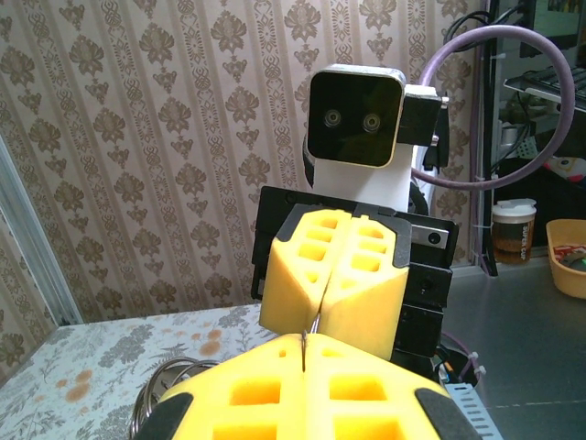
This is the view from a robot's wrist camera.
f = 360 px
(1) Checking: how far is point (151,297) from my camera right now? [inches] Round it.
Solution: 35 in
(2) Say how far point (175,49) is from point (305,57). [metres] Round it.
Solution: 0.25 m
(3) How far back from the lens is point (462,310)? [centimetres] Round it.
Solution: 70 cm
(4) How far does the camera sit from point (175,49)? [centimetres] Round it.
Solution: 68 cm
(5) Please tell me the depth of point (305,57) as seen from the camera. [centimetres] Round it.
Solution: 68 cm
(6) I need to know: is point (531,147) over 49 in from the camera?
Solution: No
